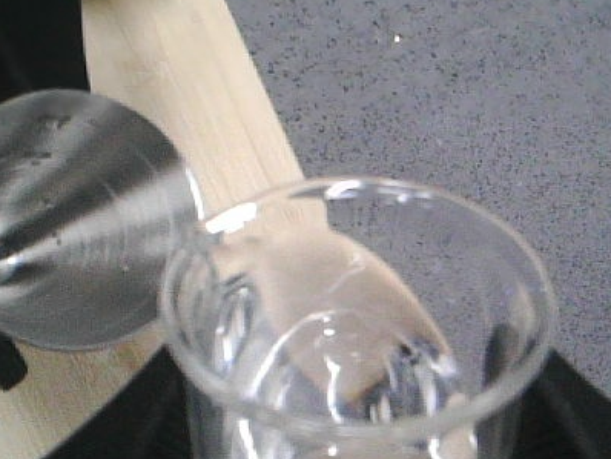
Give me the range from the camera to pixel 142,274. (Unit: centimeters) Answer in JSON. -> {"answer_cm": 14.8}
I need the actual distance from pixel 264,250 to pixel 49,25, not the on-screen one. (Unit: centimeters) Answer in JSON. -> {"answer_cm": 7.4}
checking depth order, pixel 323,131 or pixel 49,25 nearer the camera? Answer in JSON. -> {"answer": "pixel 49,25"}
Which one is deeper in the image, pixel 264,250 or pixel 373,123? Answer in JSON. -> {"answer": "pixel 373,123"}
